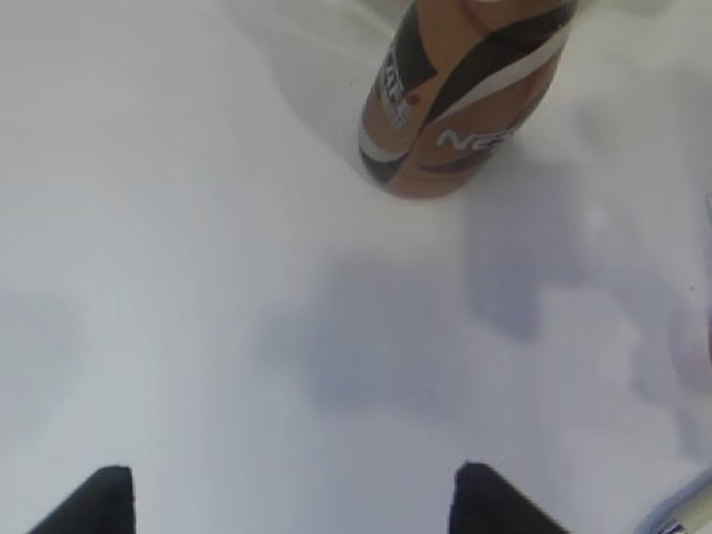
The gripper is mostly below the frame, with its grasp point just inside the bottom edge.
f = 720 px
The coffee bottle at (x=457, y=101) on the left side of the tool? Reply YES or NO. NO
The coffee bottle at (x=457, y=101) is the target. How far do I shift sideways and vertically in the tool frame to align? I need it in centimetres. 5.7 centimetres to the right, then 5.6 centimetres up
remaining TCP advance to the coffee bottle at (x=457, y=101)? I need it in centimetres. 15.7 centimetres
